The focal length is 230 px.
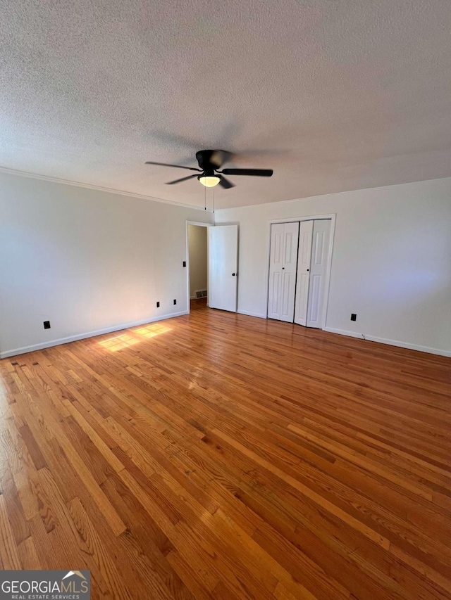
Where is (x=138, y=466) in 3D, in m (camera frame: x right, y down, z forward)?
(-0.57, 1.10, 1.51)

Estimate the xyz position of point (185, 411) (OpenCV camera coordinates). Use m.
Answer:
(-0.35, 0.99, 2.03)

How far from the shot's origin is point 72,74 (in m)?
1.33

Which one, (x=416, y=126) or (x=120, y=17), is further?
(x=416, y=126)

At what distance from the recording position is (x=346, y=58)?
3.94ft

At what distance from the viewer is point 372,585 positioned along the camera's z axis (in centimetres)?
97

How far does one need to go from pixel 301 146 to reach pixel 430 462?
272 cm

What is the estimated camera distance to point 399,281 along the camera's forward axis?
3.43 metres

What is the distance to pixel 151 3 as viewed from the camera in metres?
0.95

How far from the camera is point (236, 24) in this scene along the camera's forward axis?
1.04 meters

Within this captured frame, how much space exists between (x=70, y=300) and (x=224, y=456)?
10.7ft

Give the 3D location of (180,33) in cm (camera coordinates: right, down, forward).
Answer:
(-21, -126, 108)

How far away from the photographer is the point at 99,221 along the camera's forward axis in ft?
12.1

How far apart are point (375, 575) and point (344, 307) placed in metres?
3.46

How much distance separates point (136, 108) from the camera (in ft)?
5.37

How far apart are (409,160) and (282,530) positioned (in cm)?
338

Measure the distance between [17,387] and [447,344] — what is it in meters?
5.31

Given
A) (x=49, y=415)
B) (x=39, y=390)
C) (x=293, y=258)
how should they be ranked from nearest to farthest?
(x=49, y=415)
(x=39, y=390)
(x=293, y=258)

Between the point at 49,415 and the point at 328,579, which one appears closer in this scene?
the point at 328,579

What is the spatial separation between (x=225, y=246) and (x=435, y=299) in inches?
151

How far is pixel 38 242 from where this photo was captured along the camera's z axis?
3.15 m

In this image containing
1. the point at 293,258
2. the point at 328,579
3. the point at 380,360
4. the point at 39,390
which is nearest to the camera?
the point at 328,579

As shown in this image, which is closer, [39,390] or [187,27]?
[187,27]
